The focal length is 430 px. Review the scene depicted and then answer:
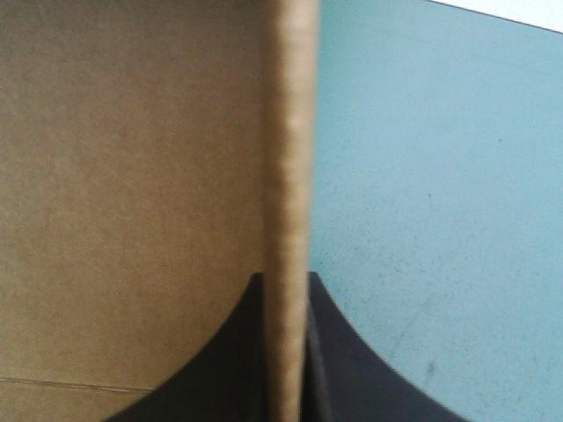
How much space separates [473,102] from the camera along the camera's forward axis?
42.7 cm

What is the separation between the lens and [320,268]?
0.387m

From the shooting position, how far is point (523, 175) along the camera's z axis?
1.310 ft

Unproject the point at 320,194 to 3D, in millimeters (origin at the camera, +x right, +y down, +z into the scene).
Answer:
(38, 4, 409)

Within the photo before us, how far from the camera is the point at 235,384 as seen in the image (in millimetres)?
69

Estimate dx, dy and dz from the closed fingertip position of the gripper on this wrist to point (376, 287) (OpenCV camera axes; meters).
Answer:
(0.082, 0.052, 0.255)

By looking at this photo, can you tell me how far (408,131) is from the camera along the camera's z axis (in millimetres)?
423

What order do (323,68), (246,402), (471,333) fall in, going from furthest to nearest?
(323,68)
(471,333)
(246,402)

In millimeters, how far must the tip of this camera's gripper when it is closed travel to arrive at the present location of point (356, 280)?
271

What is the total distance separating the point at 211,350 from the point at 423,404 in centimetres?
3.7

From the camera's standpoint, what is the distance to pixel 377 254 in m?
0.387

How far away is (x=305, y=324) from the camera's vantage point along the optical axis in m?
0.092

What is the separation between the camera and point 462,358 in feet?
1.160

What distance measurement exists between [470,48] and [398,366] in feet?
1.042

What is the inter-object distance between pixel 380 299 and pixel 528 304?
0.393 feet

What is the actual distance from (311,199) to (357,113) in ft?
0.328

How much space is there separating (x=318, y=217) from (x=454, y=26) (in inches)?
9.90

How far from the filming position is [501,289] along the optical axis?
369 mm

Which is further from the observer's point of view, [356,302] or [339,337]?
[356,302]

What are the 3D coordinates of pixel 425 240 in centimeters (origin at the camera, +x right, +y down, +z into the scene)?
(12.9, 4.4, 38.8)

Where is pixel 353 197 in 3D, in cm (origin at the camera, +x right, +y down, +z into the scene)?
(6.8, 0.6, 40.6)

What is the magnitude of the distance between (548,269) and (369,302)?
0.504 feet

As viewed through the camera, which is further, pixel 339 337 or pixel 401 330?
pixel 401 330

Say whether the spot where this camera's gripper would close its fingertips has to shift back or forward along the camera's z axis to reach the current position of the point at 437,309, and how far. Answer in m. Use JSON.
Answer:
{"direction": "forward", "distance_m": 0.245}

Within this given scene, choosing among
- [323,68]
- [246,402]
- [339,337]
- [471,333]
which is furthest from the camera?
[323,68]

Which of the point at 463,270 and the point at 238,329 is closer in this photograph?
the point at 238,329

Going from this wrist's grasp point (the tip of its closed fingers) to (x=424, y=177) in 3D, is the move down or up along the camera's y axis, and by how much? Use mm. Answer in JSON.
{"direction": "up", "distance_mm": 45}
